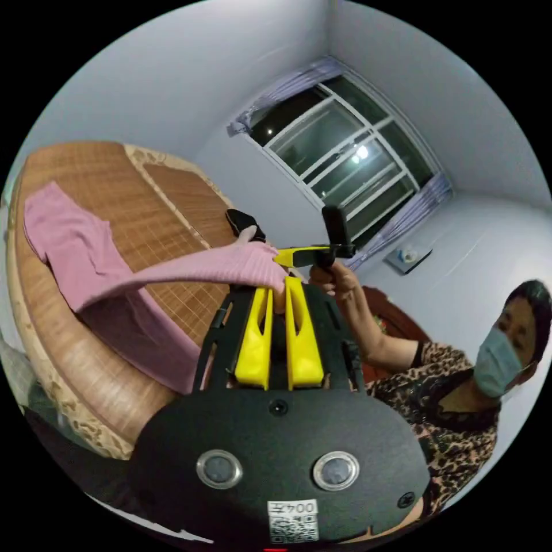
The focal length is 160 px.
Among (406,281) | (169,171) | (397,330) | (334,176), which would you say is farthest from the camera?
(334,176)

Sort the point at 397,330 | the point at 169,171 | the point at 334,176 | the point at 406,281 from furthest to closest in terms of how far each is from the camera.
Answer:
the point at 334,176 → the point at 406,281 → the point at 397,330 → the point at 169,171

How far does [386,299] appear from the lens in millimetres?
1442

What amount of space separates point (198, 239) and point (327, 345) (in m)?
0.782

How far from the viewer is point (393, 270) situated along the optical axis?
1.764 meters

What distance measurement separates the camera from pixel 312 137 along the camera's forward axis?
5.578 ft

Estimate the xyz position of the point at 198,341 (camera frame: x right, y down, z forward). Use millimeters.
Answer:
(-233, 175, 426)

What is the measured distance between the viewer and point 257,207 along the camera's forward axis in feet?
6.862

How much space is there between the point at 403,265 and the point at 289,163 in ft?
6.575

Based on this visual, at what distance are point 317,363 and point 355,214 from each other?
2.513 m

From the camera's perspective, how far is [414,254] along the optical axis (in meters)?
1.581

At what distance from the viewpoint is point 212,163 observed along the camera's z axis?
185.6 centimetres

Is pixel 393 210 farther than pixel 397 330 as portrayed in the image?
Yes

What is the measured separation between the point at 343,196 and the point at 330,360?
8.139ft

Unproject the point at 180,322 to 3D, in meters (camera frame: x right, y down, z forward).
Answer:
(-0.282, 0.119, 0.414)

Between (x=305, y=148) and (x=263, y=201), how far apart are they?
38.67 inches

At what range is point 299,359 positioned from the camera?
0.068 meters

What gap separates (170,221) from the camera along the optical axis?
1.987 feet

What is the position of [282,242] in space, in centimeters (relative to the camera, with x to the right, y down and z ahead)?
(6.4, -55.4, 224.9)

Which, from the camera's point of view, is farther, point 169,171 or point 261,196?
point 261,196

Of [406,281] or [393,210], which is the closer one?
[406,281]

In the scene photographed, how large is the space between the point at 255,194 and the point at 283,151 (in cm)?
74.9

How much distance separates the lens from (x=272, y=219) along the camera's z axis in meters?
2.136
